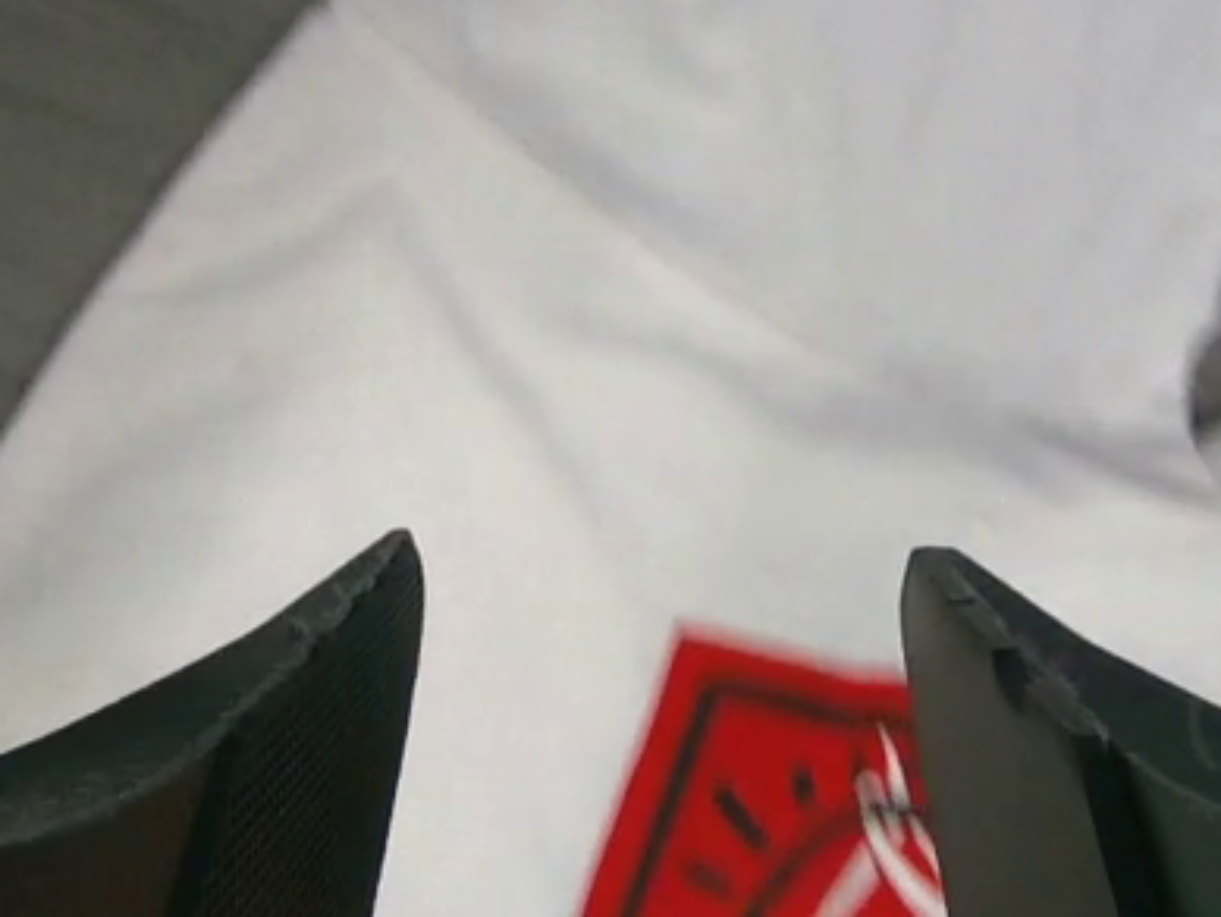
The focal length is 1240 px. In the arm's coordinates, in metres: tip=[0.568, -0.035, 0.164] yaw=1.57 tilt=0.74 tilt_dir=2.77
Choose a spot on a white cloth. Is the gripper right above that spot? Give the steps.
White cloth: pixel (729, 215)
Where the gripper would land: (485, 379)
Offset right in the image ≈ 0.057 m
Offset up in the image ≈ 0.035 m
Image right, in the arm's axes = (cos(yaw), sin(yaw)) = (cos(1.57), sin(1.57)) = (0.001, 1.000)
Image up, in the arm's axes = (-sin(yaw), cos(yaw)) = (-1.000, 0.001)
Move = offset right * image right + offset up * image up = 0.057 * (0.001, 1.000) + 0.035 * (-1.000, 0.001) = (-0.035, 0.057) m
New position = tip + move = (0.568, -0.035) + (-0.035, 0.057) = (0.533, 0.022) m
Length of the move = sqrt((-0.035)^2 + 0.057^2) = 0.067 m
Lined up (within 0.02 m)? 0.067 >= 0.02, so no
